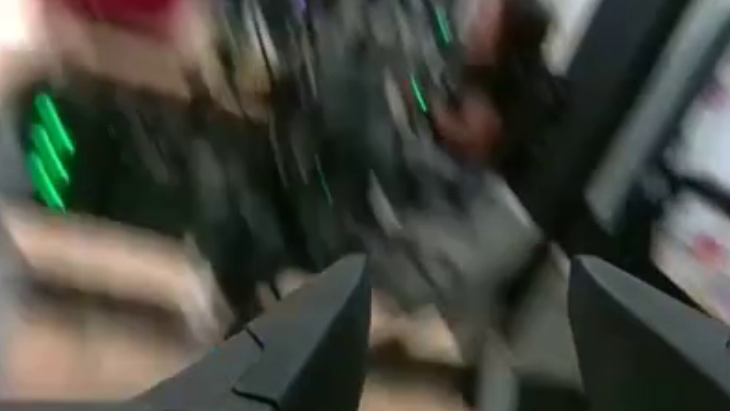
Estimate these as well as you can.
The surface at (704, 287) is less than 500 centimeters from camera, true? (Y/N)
Y
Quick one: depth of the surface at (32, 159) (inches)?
The camera is 88.3 inches from the surface at (32, 159).
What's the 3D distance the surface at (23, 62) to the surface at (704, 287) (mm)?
roughly 2585 millimeters
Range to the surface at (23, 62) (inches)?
I'd estimate 59.4 inches.
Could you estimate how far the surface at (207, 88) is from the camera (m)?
The camera is 1.789 meters from the surface at (207, 88).
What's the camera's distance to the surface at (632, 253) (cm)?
Around 300.3 centimeters.
